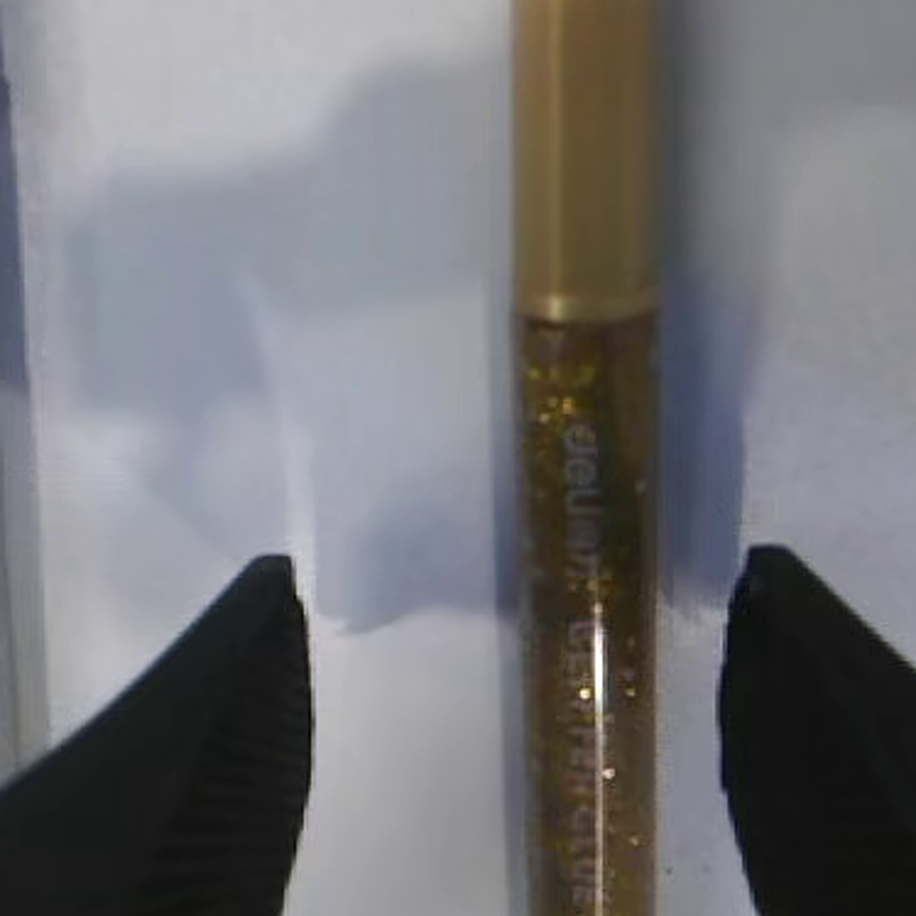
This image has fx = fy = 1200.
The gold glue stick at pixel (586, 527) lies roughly 1.2 cm from the fingertips.
